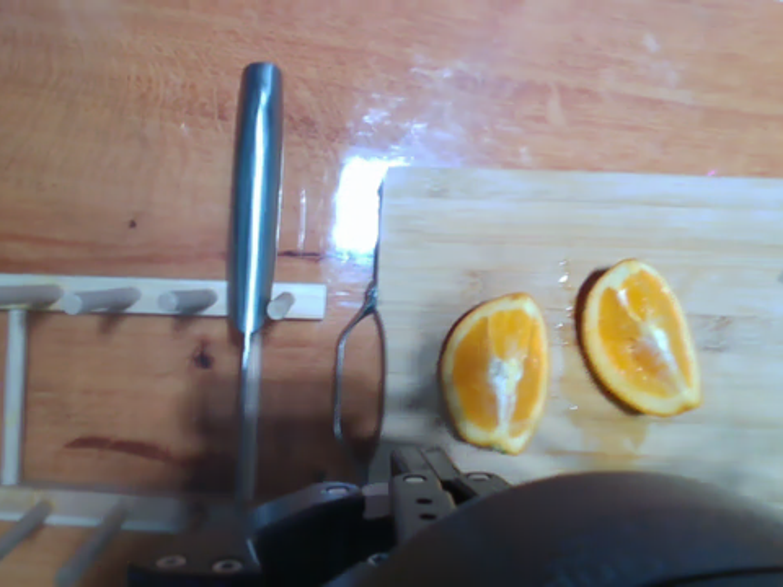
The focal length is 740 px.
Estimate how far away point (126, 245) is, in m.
0.421
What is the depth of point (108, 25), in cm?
42.0
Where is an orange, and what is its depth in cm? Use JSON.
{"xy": [496, 344], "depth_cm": 36.4}
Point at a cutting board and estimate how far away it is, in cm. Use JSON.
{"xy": [491, 233], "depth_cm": 39.5}
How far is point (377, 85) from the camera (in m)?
0.414
